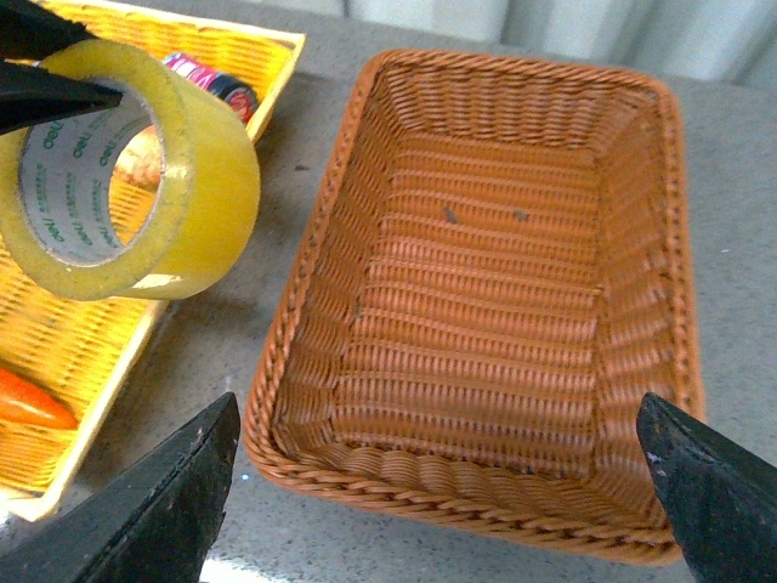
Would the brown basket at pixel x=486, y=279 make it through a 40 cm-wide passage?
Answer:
Yes
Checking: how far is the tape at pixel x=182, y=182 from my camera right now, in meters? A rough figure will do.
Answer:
Looks like 0.19 m.
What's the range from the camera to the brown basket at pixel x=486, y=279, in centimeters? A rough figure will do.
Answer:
Close to 35 cm.
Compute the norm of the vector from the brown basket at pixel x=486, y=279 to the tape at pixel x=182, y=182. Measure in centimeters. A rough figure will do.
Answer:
Around 23 cm, point to point.
